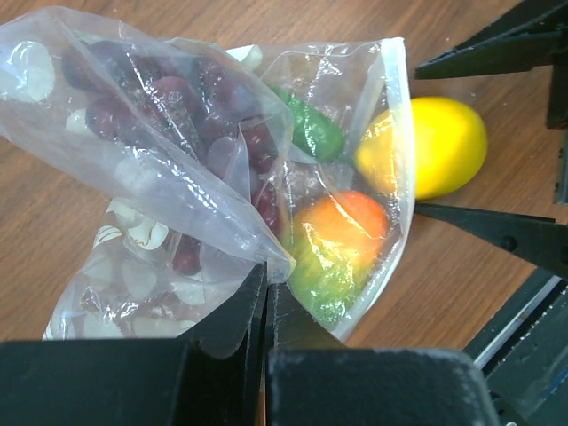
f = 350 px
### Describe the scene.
Clear plastic packaging lies on a brown wood-grain surface, with dark red grapes and what looks like a mango visible through it. A green item is also seen through the plastic, and a yellow fruit sits partly behind its edge. Black gripper parts reach in from the bottom and right.

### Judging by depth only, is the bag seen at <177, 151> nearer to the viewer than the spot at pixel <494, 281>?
yep

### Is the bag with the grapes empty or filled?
It is filled, with dark red grapes inside.

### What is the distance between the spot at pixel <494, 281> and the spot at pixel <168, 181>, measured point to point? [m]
~0.281 m

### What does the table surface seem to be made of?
Brown wood or wood-look material

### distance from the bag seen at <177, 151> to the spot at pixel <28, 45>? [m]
~0.098 m

